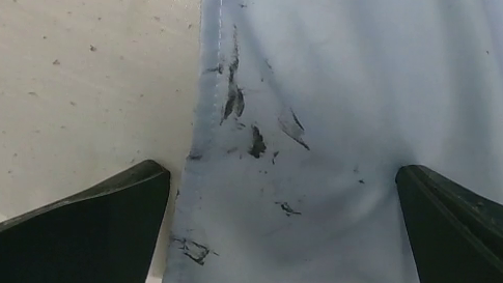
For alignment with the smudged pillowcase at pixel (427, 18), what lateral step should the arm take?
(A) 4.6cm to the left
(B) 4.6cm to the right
(B) 4.6cm to the right
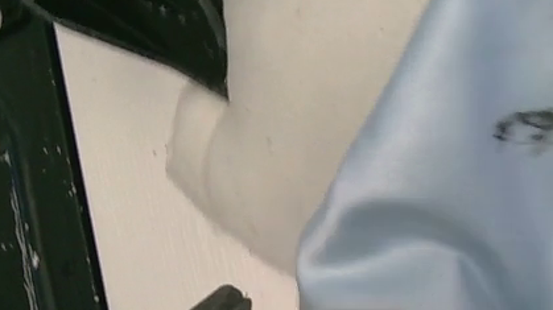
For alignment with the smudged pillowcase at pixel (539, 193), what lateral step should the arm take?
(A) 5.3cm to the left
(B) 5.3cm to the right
(B) 5.3cm to the right
